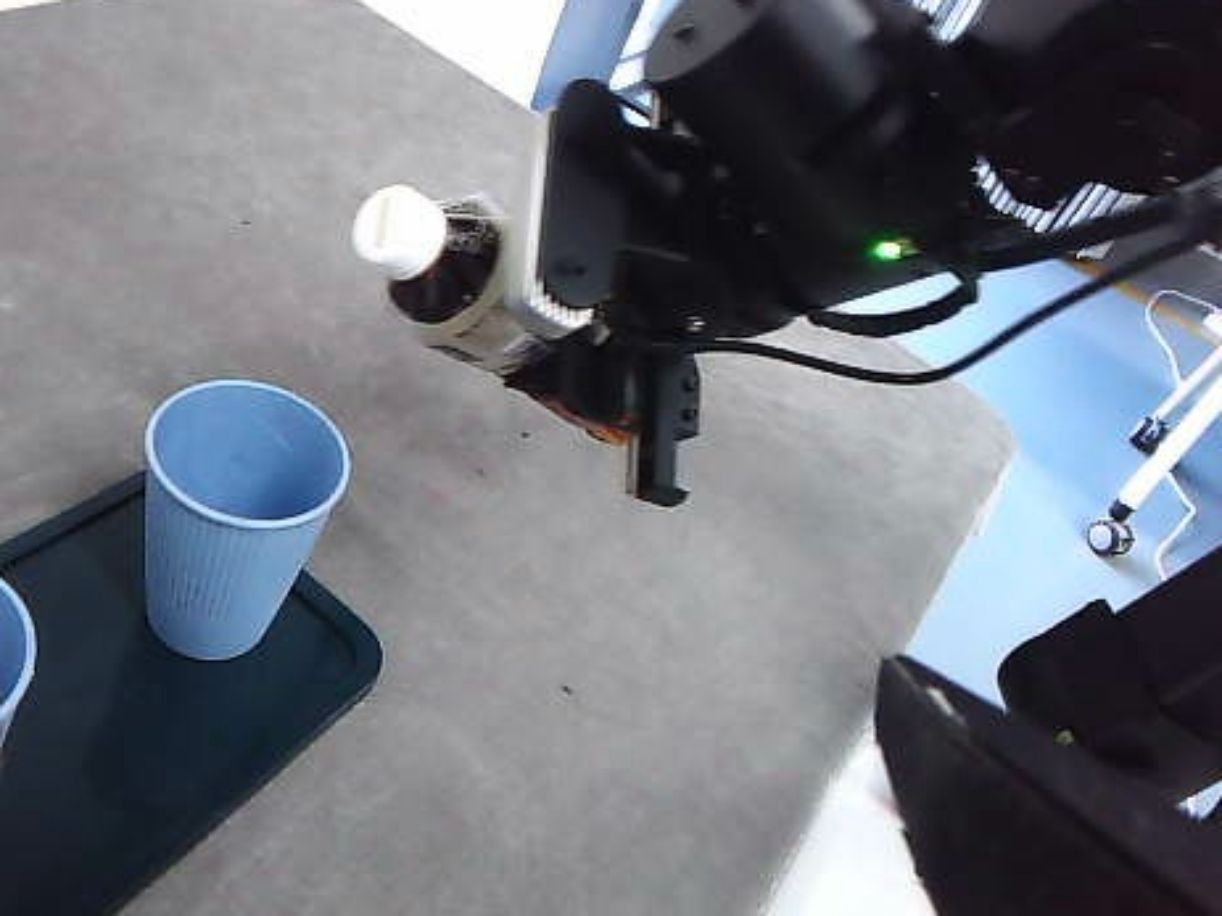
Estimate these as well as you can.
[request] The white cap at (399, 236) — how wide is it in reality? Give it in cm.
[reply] 2.9 cm
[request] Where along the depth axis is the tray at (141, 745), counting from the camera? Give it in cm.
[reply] 50.4 cm
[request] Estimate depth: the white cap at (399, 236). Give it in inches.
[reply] 14.7 in
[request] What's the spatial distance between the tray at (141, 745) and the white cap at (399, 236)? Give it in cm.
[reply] 26.1 cm
